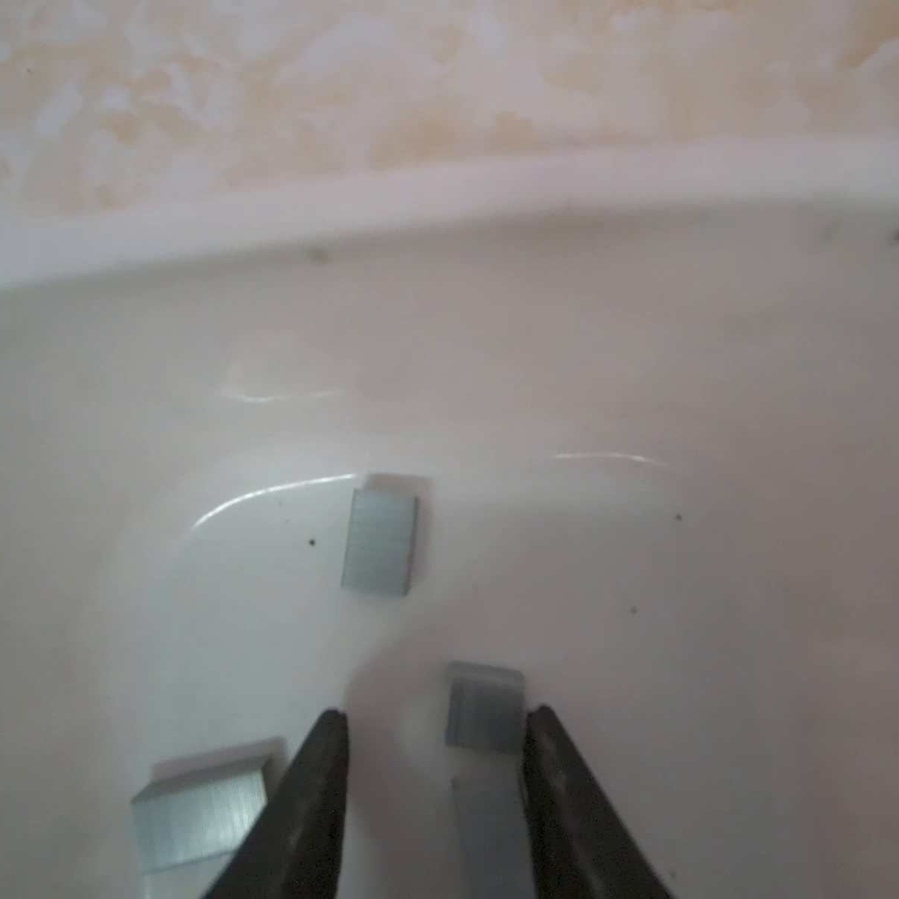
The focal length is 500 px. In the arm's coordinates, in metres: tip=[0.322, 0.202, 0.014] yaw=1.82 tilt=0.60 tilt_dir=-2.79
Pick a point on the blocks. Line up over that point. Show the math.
Blocks: pixel (482, 709)
Where the gripper would land: (427, 730)
Gap right in the image ≈ 0.010 m
Gap up in the image ≈ 0.005 m
Image right, in the arm's axes = (cos(yaw), sin(yaw)) = (cos(1.82), sin(1.82)) = (-0.247, 0.969)
Image up, in the arm's axes = (-sin(yaw), cos(yaw)) = (-0.969, -0.247)
Move = gap right × image right + gap up × image up = 0.010 × (-0.247, 0.969) + 0.005 × (-0.969, -0.247) = (-0.007, 0.008) m
New position = tip + move = (0.322, 0.202) + (-0.007, 0.008) = (0.315, 0.210) m
Distance to move = √((-0.007)² + 0.008²) = 0.011 m
Lined up already (within 0.02 m)? 0.011 < 0.02, so yes
